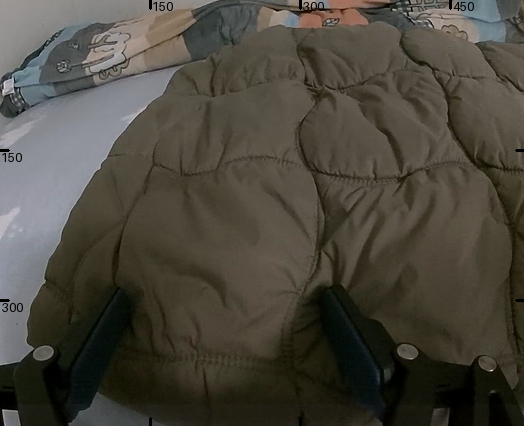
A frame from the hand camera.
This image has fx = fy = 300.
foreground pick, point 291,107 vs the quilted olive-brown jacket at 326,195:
The quilted olive-brown jacket at 326,195
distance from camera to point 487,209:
11.1 cm
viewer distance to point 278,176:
14.2 cm
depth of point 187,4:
94.2 cm
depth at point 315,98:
18.5 cm
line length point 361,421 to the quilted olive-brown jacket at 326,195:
9.4 cm
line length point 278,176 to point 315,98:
7.6 cm
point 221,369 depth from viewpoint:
9.7 cm
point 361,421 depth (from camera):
8.4 cm
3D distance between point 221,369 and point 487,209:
13.0 cm
